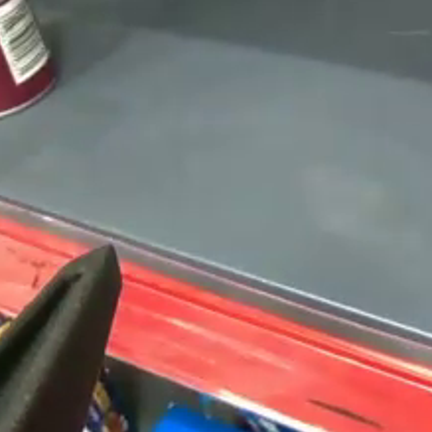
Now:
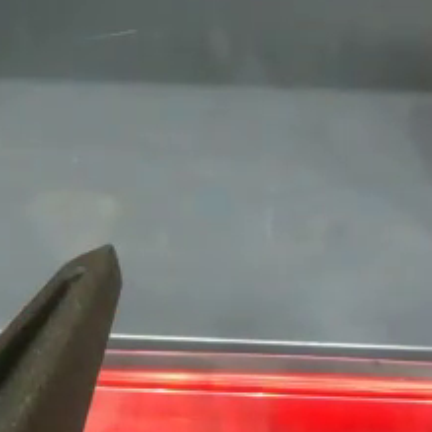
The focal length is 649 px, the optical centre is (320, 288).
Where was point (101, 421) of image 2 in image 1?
[317, 384]
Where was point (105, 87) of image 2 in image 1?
[394, 81]
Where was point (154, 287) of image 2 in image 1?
[399, 275]
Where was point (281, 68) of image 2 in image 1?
out of view
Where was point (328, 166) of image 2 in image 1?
out of view
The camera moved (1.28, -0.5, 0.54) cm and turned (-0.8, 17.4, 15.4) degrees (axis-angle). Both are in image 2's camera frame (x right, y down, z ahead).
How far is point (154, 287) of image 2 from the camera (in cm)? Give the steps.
Match in image 1: (399, 275)
Lens distortion: small
Corrected for the turn = (399, 275) rotated by (0.8, -17.4, -15.4) degrees = (195, 272)
Disparity in x = 195 - 154 = 41 px
Pixels from centre = 195 - 320 = -125 px
Depth = (focal length × move right - pixels from centre × move ahead) / disparity = (649 × 1.28 - (-125) × 0.54) / 41 = (830.72 - (-67.5)) / 41 = 898.22 / 41 = 21.9 cm
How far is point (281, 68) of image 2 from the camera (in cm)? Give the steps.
Match in image 1: out of view, so can't triangulate
Estimated depth ≈ 29.9 cm
